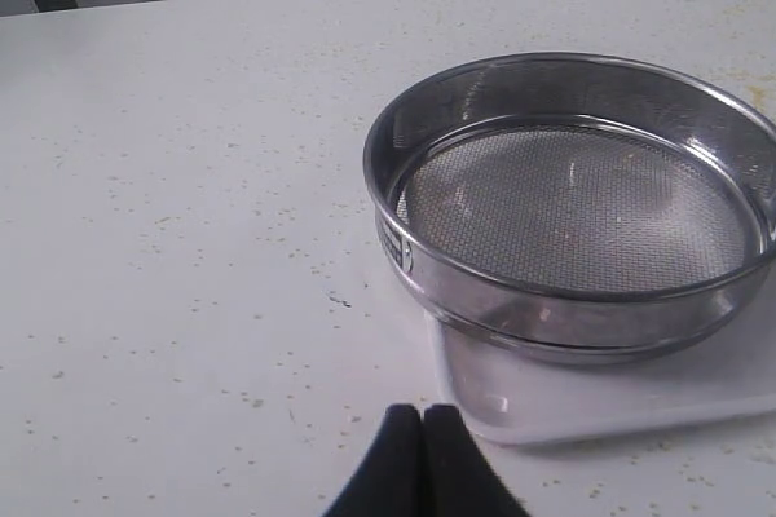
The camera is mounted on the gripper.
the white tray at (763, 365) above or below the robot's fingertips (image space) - Above.
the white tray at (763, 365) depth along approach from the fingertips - 15 centimetres.
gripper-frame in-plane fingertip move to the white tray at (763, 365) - Right 15 centimetres, down 6 centimetres.
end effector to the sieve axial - 24 centimetres.
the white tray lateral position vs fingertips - Right 15 centimetres.
